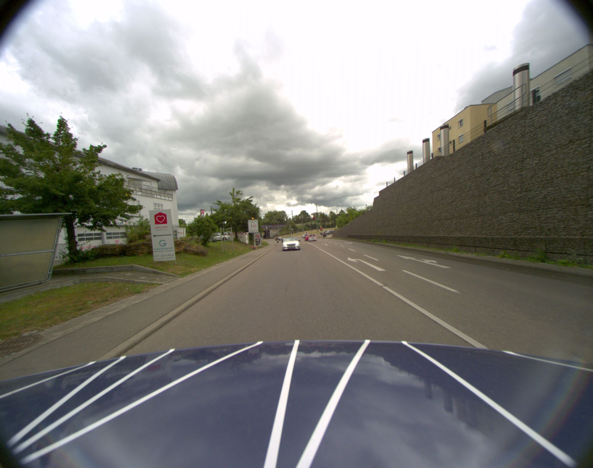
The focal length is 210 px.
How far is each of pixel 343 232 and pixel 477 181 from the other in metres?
37.1

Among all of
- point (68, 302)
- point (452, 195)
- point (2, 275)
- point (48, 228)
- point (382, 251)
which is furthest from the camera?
point (382, 251)

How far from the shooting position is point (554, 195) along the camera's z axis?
6910mm

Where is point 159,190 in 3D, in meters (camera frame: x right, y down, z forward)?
(-28.35, -9.46, 42.74)

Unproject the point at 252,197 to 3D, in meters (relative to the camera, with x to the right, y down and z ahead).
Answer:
(-7.26, -6.35, 33.74)

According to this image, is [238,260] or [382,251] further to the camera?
[382,251]

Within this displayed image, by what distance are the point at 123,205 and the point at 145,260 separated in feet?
11.7

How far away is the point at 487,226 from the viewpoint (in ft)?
31.2

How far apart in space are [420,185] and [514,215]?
8.29 metres

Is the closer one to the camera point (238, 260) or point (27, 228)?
point (27, 228)

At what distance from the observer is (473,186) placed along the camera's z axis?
10.5 m

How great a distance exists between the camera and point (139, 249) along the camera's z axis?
1067 centimetres

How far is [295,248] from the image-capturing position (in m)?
21.5

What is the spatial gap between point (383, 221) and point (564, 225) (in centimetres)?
1732

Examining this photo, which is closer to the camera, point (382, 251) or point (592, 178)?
point (592, 178)

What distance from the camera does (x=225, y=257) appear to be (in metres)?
15.9

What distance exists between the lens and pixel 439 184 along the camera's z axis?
1354cm

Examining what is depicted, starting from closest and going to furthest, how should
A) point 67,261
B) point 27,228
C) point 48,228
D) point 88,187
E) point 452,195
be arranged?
point 27,228 < point 48,228 < point 88,187 < point 67,261 < point 452,195

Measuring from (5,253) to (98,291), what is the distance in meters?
2.61

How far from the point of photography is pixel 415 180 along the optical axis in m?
17.0

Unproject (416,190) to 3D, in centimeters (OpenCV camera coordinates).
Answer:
(946, -367, 1664)

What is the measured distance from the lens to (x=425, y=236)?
14693 millimetres

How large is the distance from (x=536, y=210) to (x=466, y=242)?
3.26 meters
